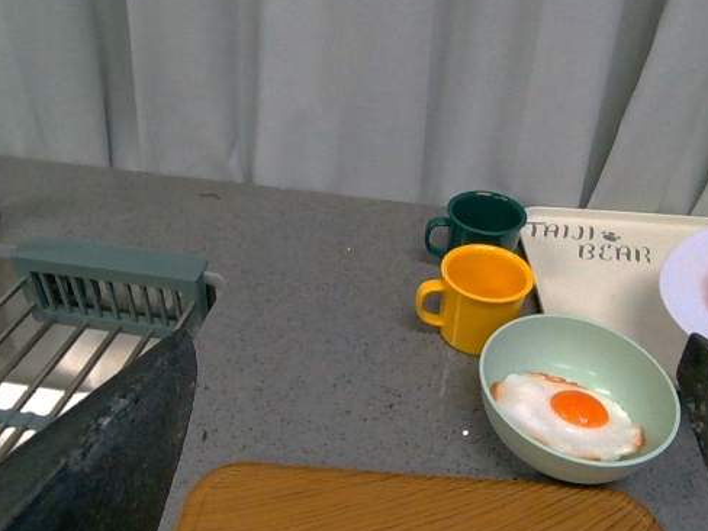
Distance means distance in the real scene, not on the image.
Determine the distance from the spot at pixel (390, 55) to the spot at pixel (41, 126). Use a full sentence.
A straight line from the spot at pixel (390, 55) to the spot at pixel (41, 126) would be 44.8 centimeters long.
Of the two, the spot at pixel (390, 55) and the spot at pixel (41, 126), which one is farther back? Use a full sentence.
For the spot at pixel (390, 55) versus the spot at pixel (41, 126), the deeper object is the spot at pixel (41, 126).
Does the gap between the lens and the spot at pixel (402, 270) exceed 30 centimeters? Answer yes or no.
Yes
Which is farther from the spot the photo was taken from, the spot at pixel (692, 47) or the spot at pixel (272, 488)? Use a full sentence.
Between the spot at pixel (692, 47) and the spot at pixel (272, 488), the one lying at greater depth is the spot at pixel (692, 47).
Give me the depth of the spot at pixel (264, 390). Use a full sentence.
The spot at pixel (264, 390) is at a depth of 45.1 centimeters.
Estimate how far from the lens the spot at pixel (547, 299) is. Use a full sentence.
In camera coordinates, the spot at pixel (547, 299) has a depth of 55.3 centimeters.
how far is the spot at pixel (272, 488) from the spot at pixel (547, 299) in real life
Use a full sentence.
The straight-line distance between the spot at pixel (547, 299) and the spot at pixel (272, 488) is 31.9 centimeters.
I'd like to know the distance between the spot at pixel (692, 47) and the spot at pixel (264, 390). Use a full sentence.
The vector from the spot at pixel (692, 47) to the spot at pixel (264, 390) has a length of 51.0 centimeters.
